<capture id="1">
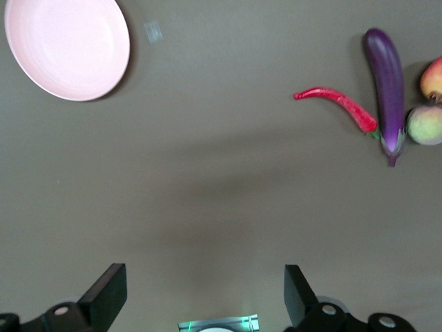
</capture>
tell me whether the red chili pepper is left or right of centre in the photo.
right
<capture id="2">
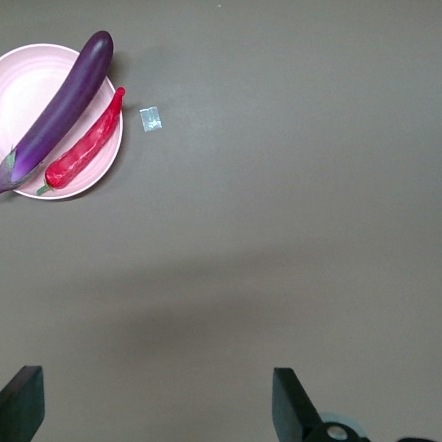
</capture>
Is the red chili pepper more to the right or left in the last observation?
left
